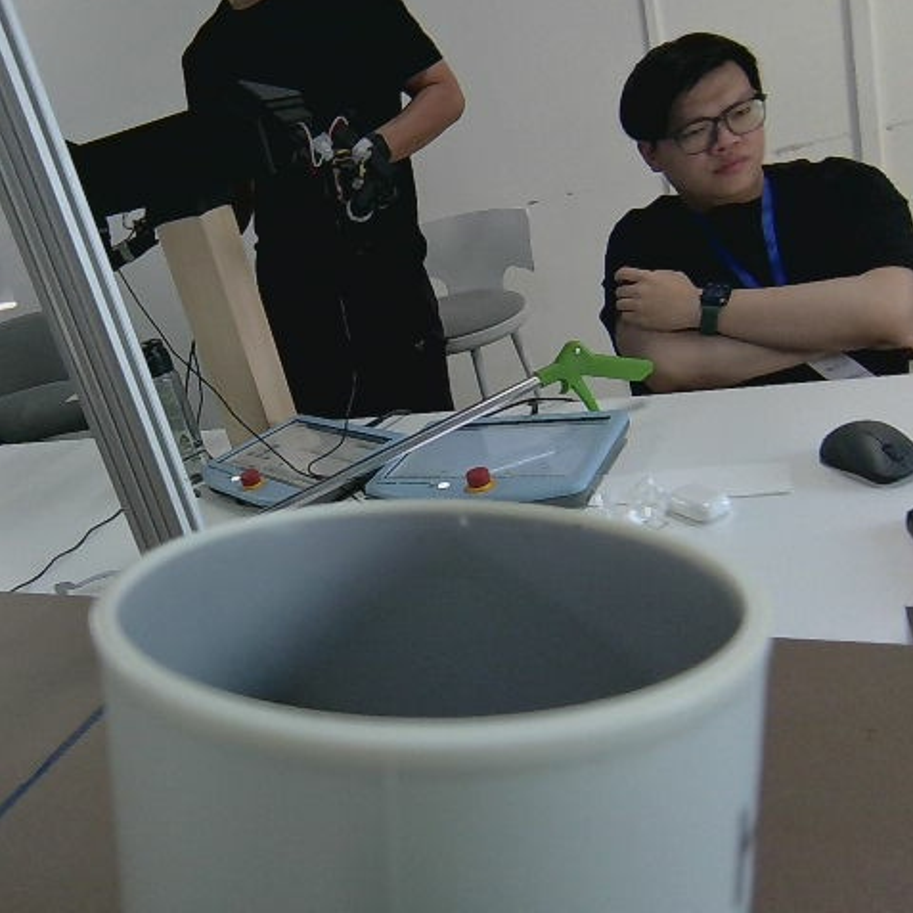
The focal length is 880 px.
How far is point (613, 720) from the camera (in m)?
0.092
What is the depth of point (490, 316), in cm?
203.7
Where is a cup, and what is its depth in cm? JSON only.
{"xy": [345, 636], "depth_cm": 16.0}
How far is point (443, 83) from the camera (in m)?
1.667
